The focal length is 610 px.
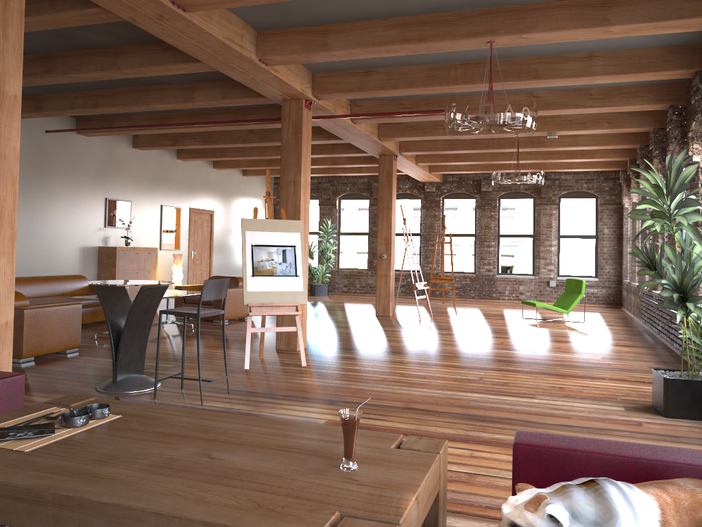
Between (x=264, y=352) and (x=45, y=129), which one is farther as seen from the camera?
(x=45, y=129)

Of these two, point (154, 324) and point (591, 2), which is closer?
point (591, 2)

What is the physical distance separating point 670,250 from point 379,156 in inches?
281

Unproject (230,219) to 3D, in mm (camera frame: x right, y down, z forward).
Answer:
(-3057, -408, 15341)

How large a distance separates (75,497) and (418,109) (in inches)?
293

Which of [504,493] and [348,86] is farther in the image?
[348,86]

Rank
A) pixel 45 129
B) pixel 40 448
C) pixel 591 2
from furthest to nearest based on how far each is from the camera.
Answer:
pixel 45 129 → pixel 591 2 → pixel 40 448

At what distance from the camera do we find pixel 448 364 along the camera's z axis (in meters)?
6.77

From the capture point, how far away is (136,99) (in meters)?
8.22

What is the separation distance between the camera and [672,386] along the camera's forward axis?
469cm

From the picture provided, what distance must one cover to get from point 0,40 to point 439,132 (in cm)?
734

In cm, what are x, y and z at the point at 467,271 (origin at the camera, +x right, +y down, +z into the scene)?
(309, 95, 1605)

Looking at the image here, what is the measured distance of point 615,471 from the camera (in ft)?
6.47

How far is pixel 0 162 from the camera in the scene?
11.1 feet

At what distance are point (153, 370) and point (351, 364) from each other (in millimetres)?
2044

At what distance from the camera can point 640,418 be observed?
4675 millimetres

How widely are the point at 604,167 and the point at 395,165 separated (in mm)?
4803

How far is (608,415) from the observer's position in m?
4.74

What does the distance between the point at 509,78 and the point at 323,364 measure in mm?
3721

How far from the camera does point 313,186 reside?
56.8 feet

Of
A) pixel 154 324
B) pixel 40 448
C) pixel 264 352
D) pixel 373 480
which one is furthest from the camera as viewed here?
pixel 154 324

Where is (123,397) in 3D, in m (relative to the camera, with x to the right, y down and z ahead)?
(-1.86, 1.32, 4.95)

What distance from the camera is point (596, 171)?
14942 mm
